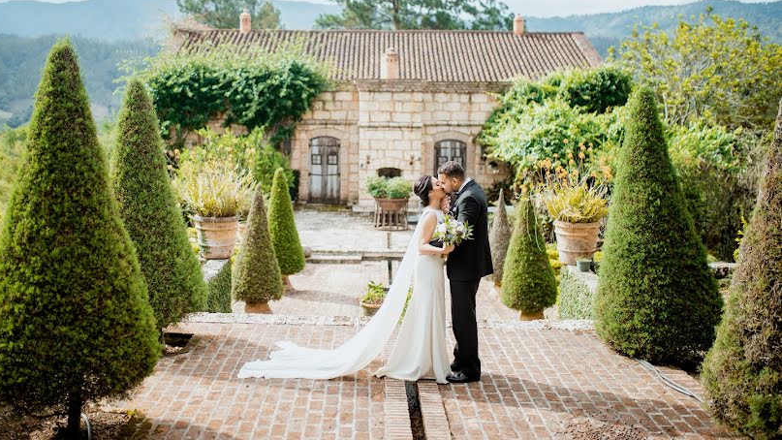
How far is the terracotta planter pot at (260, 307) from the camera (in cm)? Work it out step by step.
Endpoints: (244, 308), (270, 308)
Actual span ≈ 35.9 cm
Apparent span = 270 − 244 = 26 px
Focal length ≈ 640 px
Depth = focal length × actual span / apparent span = 640 × 35.9 / 26 = 883.7 cm
